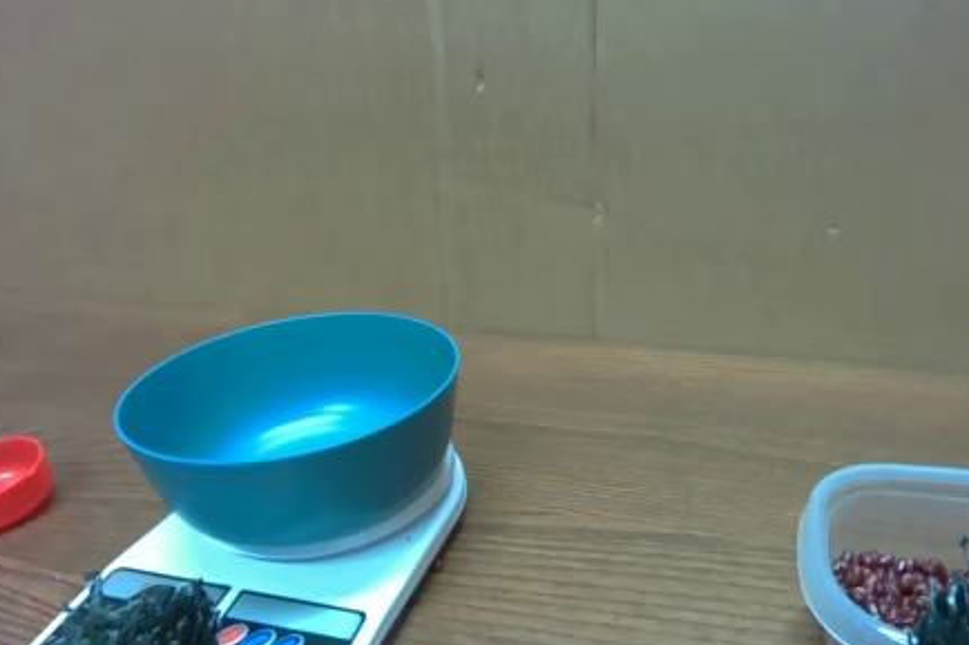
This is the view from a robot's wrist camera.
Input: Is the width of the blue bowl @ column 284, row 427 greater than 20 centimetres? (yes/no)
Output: No
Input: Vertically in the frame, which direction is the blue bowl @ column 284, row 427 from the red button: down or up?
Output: up
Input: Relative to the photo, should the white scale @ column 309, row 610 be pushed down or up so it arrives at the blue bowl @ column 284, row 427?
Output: up
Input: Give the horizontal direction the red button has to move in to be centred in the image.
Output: right
